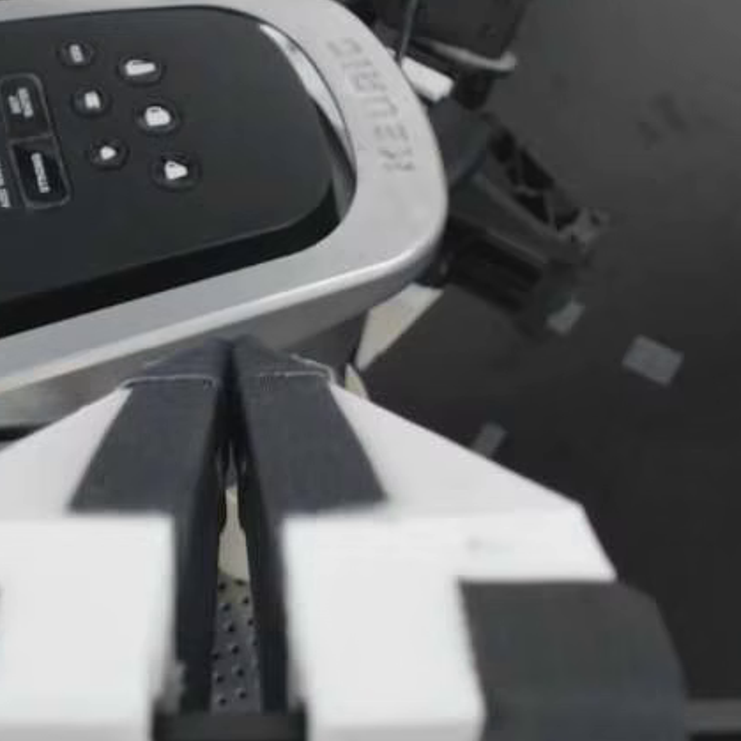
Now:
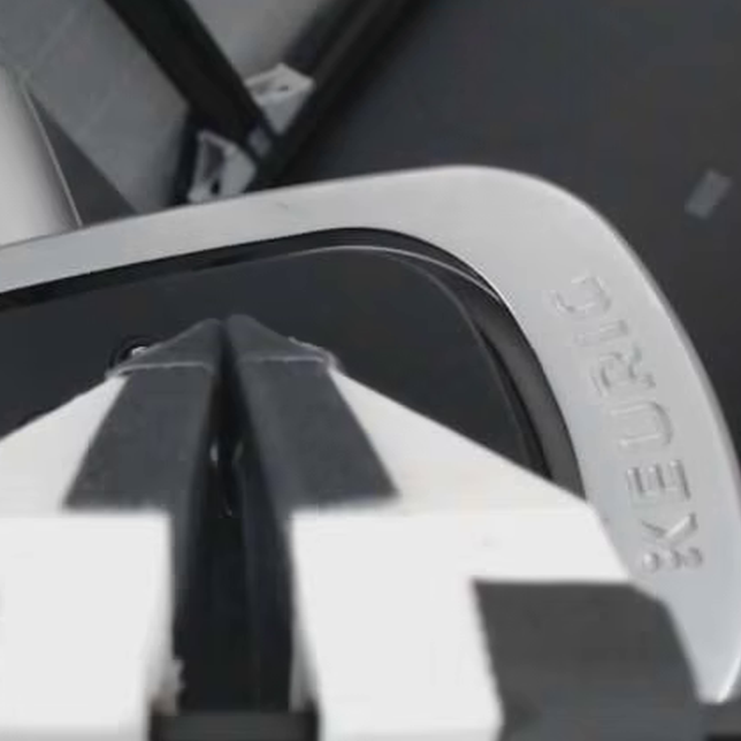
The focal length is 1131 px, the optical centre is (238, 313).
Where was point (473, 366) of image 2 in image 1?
[283, 66]
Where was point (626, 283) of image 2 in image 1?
[369, 41]
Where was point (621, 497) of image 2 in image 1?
[369, 138]
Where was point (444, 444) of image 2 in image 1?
on the gripper
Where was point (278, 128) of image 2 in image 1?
hidden
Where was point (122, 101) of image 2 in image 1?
out of view
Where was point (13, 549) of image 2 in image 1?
on the gripper
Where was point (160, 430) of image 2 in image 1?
on the gripper
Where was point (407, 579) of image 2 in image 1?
on the gripper
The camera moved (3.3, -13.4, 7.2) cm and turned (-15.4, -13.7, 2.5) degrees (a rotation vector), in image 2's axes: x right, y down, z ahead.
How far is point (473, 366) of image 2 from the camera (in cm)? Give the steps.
Same point in image 1: (283, 66)
Lens distortion: small
With the camera's turn undone = (283, 66) rotated by (15.4, 13.7, -2.5) degrees = (564, -309)
Disparity in y = -309 - 366 = -675 px
Pixels from centre = -309 - 313 = -622 px
Depth = (focal length · move down - pixels from centre · move ahead) / disparity = (1131 · (-13.4) - (-622) · 7.2) / (-675) = (-15155.4 - (-4478.4)) / (-675) = -10677 / (-675) = 15.8 cm
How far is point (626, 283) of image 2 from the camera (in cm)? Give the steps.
Same point in image 1: (369, 41)
Lens distortion: small
With the camera's turn undone = (369, 41) rotated by (15.4, 13.7, -2.5) degrees = (669, -357)
Disparity in y = -357 - 283 = -640 px
Pixels from centre = -357 - 313 = -670 px
Depth = (focal length · move down - pixels from centre · move ahead) / disparity = (1131 · (-13.4) - (-670) · 7.2) / (-640) = (-15155.4 - (-4824)) / (-640) = -10331.4 / (-640) = 16.1 cm
